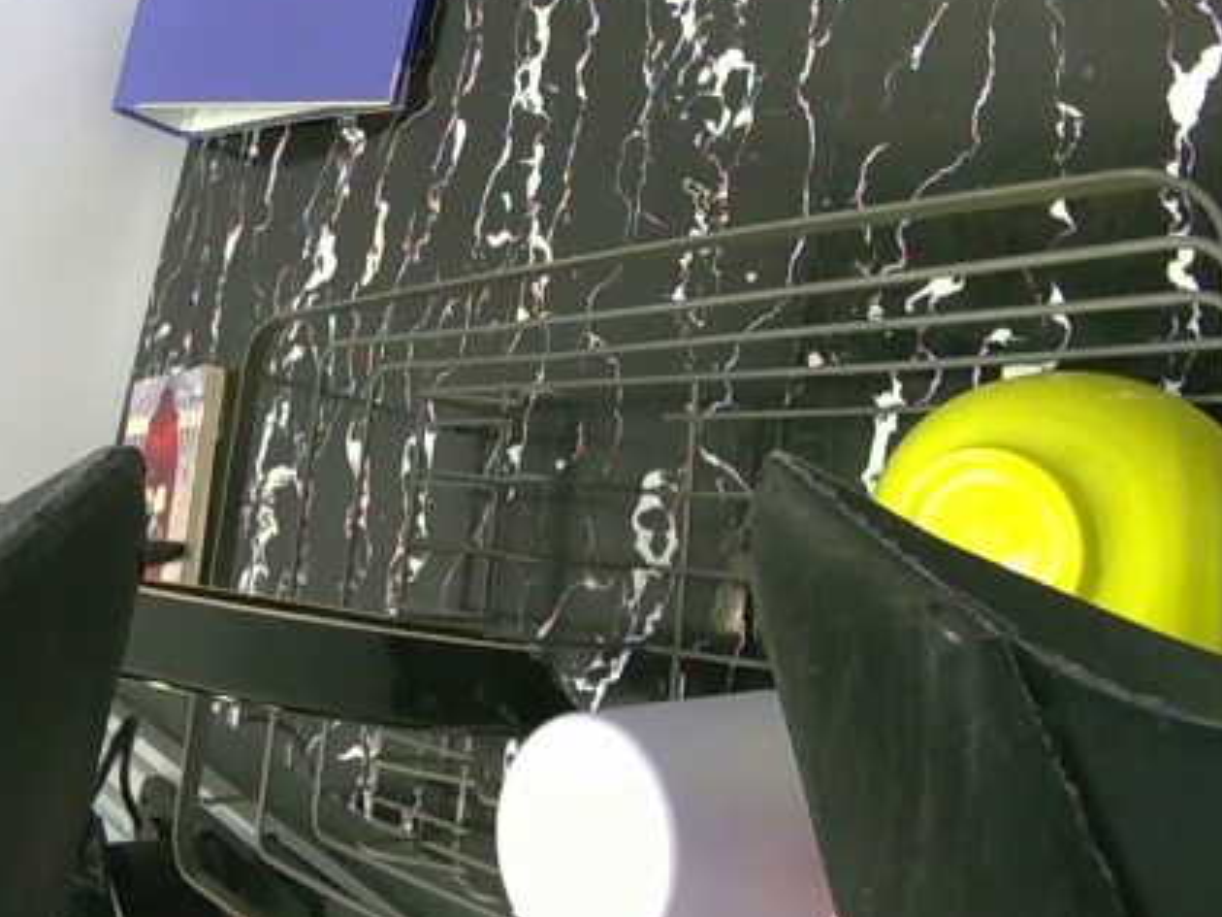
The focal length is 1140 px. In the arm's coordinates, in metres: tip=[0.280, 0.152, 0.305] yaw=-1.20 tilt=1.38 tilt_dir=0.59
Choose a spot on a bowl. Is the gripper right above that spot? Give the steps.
Bowl: pixel (1086, 481)
Going straight down, the gripper lands at: (1193, 651)
Error right in the picture ≈ 0.009 m, after correcting for the viewing angle (in raw pixels, the point is left of the landing spot)
Error up in the picture ≈ 0.034 m
Picture right, in the arm's axes = (cos(yaw), sin(yaw)) = (cos(-1.20), sin(-1.20)) = (0.362, -0.932)
Picture up, in the arm's axes = (-sin(yaw), cos(yaw)) = (0.932, 0.362)
Move = error right · picture right + error up · picture up = 0.009 · (0.362, -0.932) + 0.034 · (0.932, 0.362) = (0.035, 0.004) m
New position = tip + move = (0.280, 0.152) + (0.035, 0.004) = (0.315, 0.156) m
Length of the move = √(0.035² + 0.004²) = 0.035 m
Lined up (within 0.02 m)? 0.035 ≥ 0.02, so no
